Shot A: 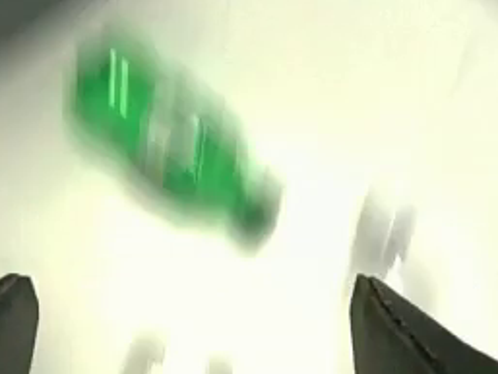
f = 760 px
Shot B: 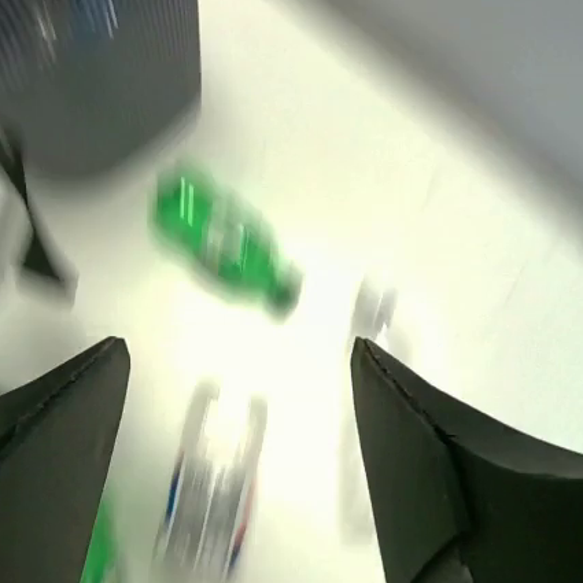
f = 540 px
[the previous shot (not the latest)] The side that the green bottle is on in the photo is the left.
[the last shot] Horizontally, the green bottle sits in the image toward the left.
